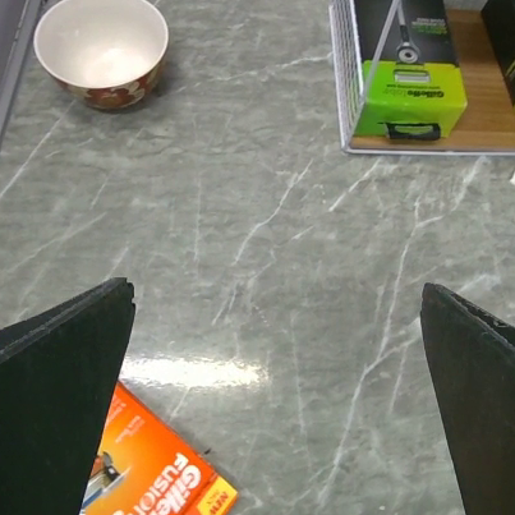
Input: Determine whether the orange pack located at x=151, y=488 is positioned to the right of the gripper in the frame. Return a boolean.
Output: false
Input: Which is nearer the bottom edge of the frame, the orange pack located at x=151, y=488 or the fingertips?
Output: the orange pack located at x=151, y=488
